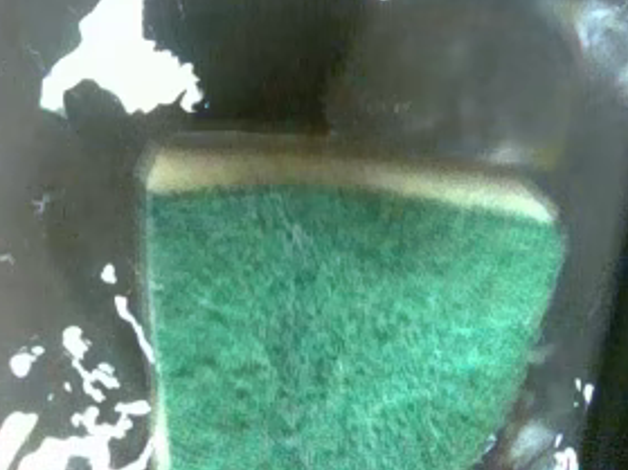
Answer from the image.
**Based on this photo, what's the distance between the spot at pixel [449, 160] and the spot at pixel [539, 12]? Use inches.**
1.0 in

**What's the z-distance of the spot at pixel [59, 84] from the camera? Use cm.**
11.5 cm

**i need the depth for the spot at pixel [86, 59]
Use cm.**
11.4 cm

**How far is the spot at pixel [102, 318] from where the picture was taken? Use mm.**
129 mm

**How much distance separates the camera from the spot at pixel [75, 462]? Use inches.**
5.5 in

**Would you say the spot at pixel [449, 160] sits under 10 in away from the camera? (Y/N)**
Y

